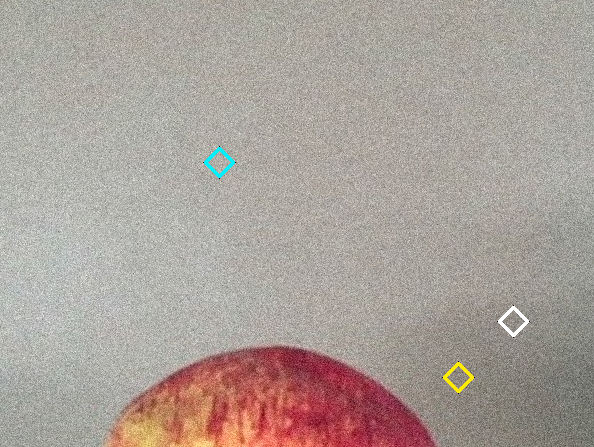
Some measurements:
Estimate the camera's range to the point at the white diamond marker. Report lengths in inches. Approx. 14.0 inches.
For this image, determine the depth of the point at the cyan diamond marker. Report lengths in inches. Approx. 14.4 inches.
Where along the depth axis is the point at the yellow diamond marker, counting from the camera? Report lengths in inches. Approx. 14.0 inches.
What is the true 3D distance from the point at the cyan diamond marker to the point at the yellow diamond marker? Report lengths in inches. Approx. 5.2 inches.
